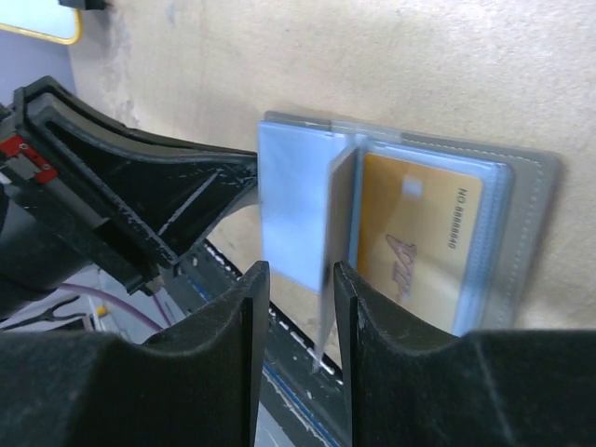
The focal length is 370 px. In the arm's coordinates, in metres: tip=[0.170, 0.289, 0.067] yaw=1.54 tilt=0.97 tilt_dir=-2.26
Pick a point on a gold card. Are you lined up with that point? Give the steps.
Gold card: at (419, 211)
Spot straight below the gripper: (375, 238)
Error right in the picture ≈ 0.022 m
Error up in the picture ≈ 0.019 m
Picture right, in the arm's axes = (cos(yaw), sin(yaw)) = (cos(1.54), sin(1.54)) = (0.031, 1.000)
Picture up, in the arm's axes = (-sin(yaw), cos(yaw)) = (-1.000, 0.031)
Move = error right · picture right + error up · picture up = 0.022 · (0.031, 1.000) + 0.019 · (-1.000, 0.031) = (-0.018, 0.023) m
Target = tip + move = (0.170, 0.289) + (-0.018, 0.023) = (0.152, 0.312) m
Length of the move = √((-0.018)² + 0.023²) = 0.029 m
Lined up (within 0.02 m)? 0.029 ≥ 0.02, so no
